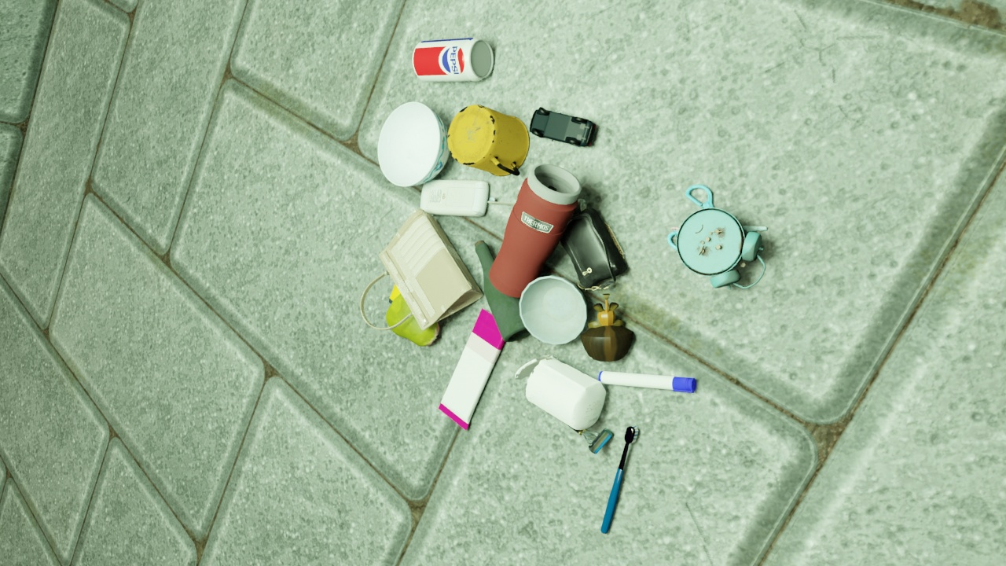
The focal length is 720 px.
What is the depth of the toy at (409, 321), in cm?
126.7
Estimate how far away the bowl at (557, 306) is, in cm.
109.1
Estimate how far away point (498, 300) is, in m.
1.130
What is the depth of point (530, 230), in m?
1.039
